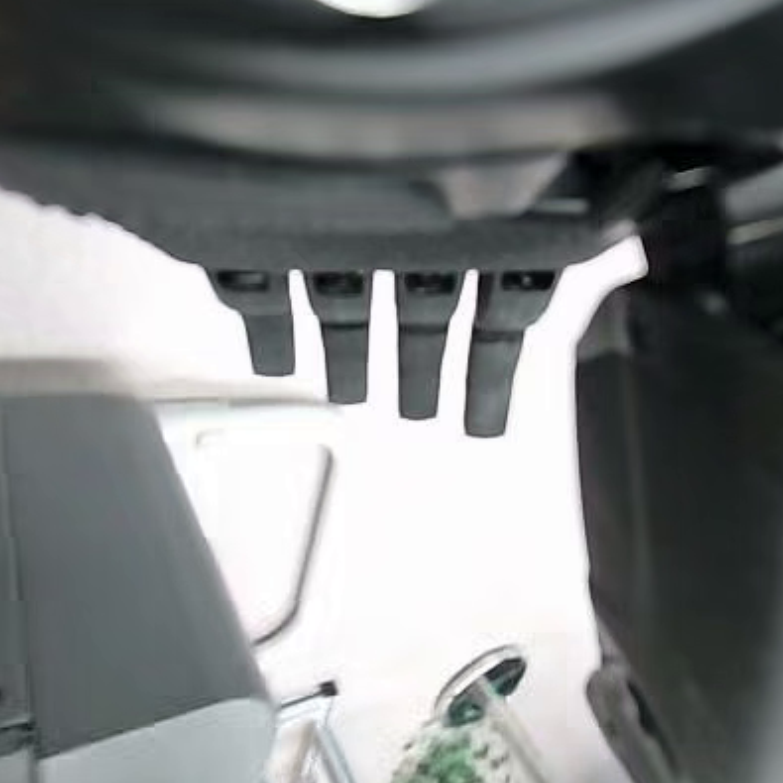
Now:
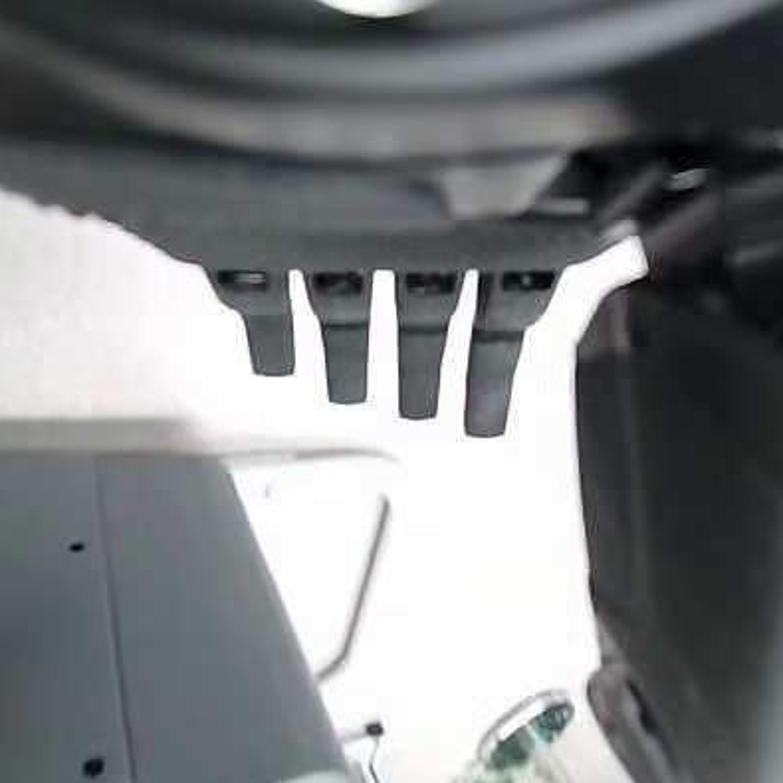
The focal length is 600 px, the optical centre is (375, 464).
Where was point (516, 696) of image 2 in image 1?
[471, 654]
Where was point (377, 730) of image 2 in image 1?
[332, 689]
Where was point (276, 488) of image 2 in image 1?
[209, 437]
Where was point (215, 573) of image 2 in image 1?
[133, 510]
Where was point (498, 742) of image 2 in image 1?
[453, 698]
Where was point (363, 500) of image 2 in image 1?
[304, 451]
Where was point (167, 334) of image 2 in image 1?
[82, 264]
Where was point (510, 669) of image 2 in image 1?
[464, 625]
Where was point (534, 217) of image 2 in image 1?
on the gripper
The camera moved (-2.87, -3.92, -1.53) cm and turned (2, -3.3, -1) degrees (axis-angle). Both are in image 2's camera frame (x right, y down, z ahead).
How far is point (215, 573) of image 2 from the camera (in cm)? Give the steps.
In image 1: (133, 510)
Lens distortion: small
With the camera's turn undone = (133, 510) rotated by (-2, 3.3, 1) degrees = (171, 526)
Parallax in y = 526 - 573 = -47 px
Pixels from centre = 526 - 464 = 62 px
Depth = (focal length * move down - pixels from centre * move ahead) / parallax = (600 * (-3.92) - 62 * (-1.53)) / (-47) = (-2352 - (-94.86)) / (-47) = -2257.14 / (-47) = 48.0 cm
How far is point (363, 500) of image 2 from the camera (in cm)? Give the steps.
In image 1: (304, 451)
Lens distortion: small
With the camera's turn undone = (304, 451) rotated by (-2, 3.3, 1) degrees = (339, 471)
Parallax in y = 471 - 500 = -29 px
Pixels from centre = 471 - 464 = 7 px
Depth = (focal length * move down - pixels from centre * move ahead) / parallax = (600 * (-3.92) - 7 * (-1.53)) / (-29) = (-2352 - (-10.71)) / (-29) = -2341.29 / (-29) = 80.7 cm
